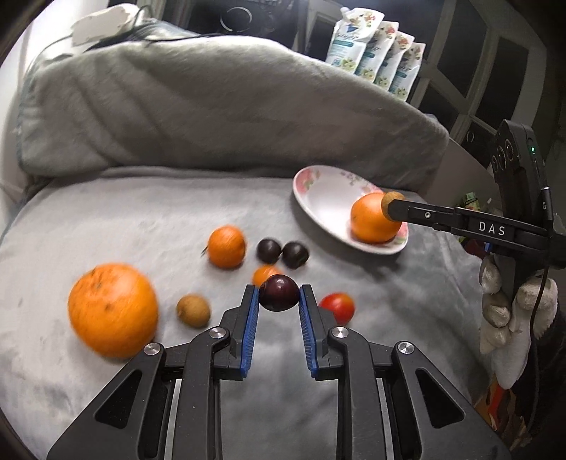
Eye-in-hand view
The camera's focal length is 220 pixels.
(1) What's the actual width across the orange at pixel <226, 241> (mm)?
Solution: about 35 mm
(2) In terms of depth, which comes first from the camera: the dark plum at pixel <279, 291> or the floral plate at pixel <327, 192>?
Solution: the dark plum
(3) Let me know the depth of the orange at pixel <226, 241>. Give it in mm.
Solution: about 180 mm
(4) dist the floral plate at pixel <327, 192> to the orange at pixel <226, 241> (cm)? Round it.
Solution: about 20 cm
